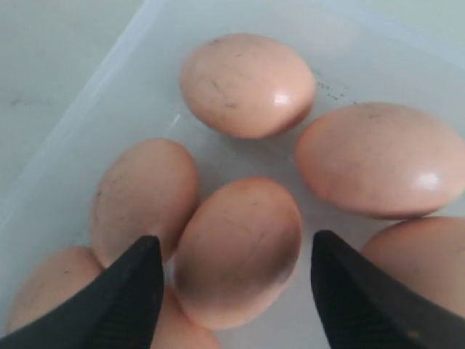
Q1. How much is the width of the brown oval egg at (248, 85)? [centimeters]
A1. around 5.6 cm

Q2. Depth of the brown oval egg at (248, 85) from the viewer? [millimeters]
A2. around 135 mm

